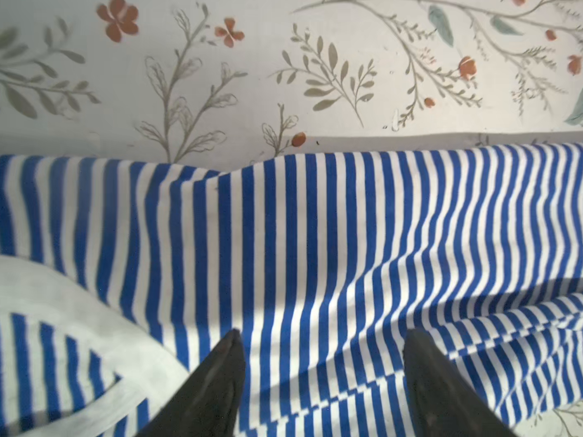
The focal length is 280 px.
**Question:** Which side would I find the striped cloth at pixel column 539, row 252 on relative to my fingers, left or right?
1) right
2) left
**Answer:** 1)

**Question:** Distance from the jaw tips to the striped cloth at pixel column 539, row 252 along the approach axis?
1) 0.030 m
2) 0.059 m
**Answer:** 2)

